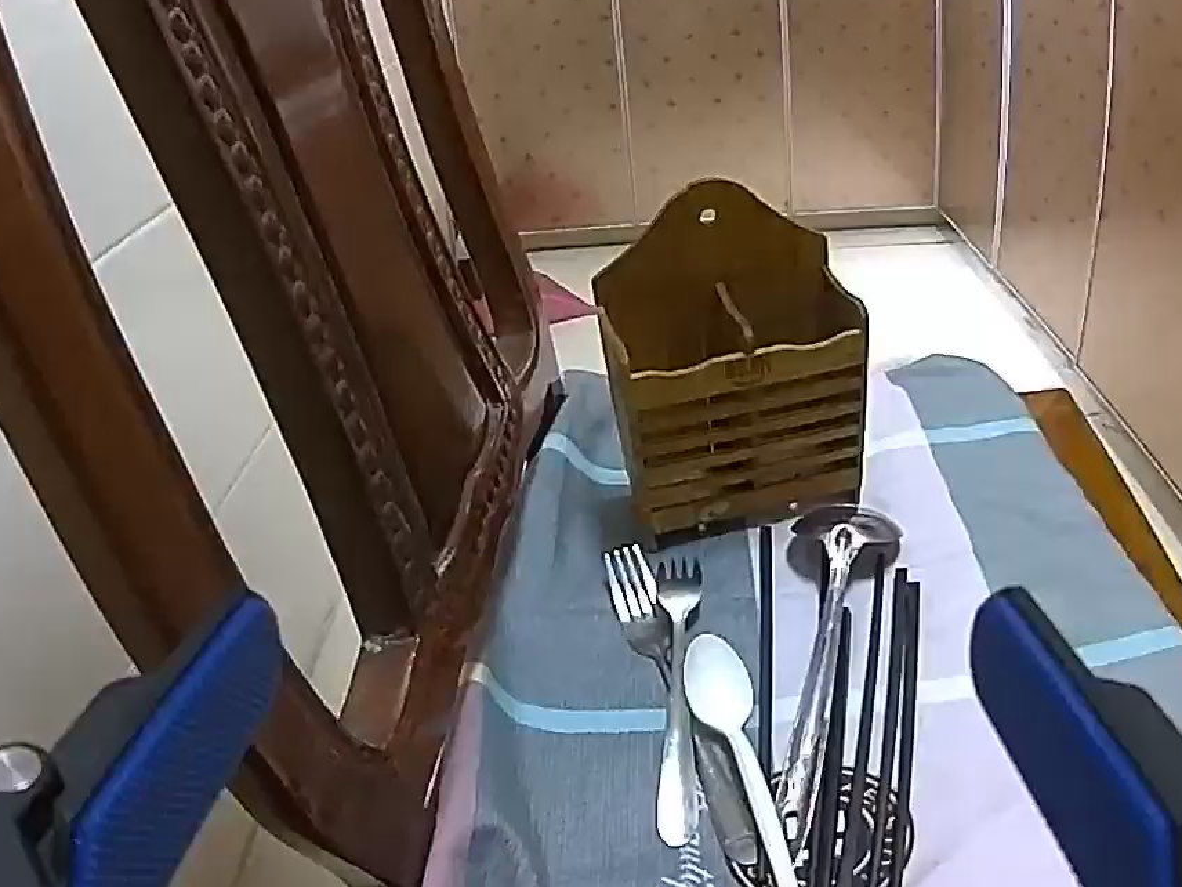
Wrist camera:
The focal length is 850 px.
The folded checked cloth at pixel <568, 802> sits 359 mm from the camera.
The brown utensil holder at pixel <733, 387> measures 149 mm across.
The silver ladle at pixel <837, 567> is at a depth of 463 mm.
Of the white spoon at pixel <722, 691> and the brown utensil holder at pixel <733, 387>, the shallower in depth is the white spoon.
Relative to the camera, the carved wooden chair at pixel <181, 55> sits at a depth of 254 mm.
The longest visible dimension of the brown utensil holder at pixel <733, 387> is 219 mm.
